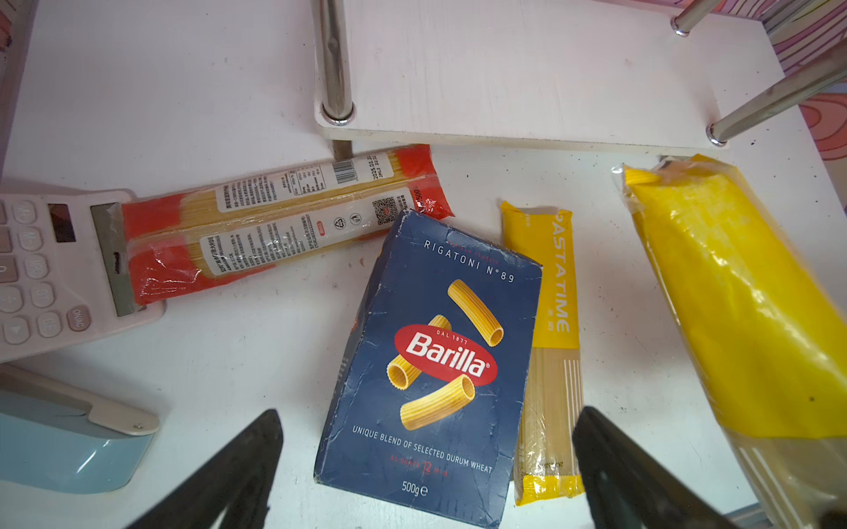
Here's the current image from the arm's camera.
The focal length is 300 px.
the way the red-ended bag seen at (275, 215) has to move sideways to be horizontally centred in the shot: right.
With the rigatoni box seen at (436, 348) as the reference, the red-ended bag seen at (275, 215) lies to the left in the picture.
In this shot, the vertical image direction of the rigatoni box seen at (436, 348) with respect to the red-ended bag seen at (275, 215) is down.
To reach the red-ended bag seen at (275, 215), the yellow-ended bag seen at (549, 366) would have to move horizontally in the image, toward the left.
Considering only the image's vertical axis, the way the red-ended bag seen at (275, 215) lies from the yellow-ended bag seen at (549, 366) is up.
